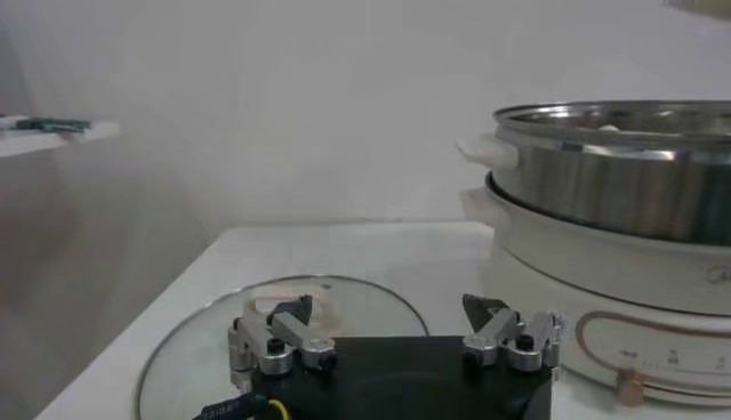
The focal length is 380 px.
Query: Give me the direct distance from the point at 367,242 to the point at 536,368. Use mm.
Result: 484 millimeters
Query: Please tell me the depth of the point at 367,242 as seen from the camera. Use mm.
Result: 629 millimeters
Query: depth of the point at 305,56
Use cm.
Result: 62.1 centimeters
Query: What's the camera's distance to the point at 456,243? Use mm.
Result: 609 millimeters
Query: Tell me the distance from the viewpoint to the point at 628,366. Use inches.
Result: 11.3 inches
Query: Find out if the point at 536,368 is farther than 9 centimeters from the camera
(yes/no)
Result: Yes
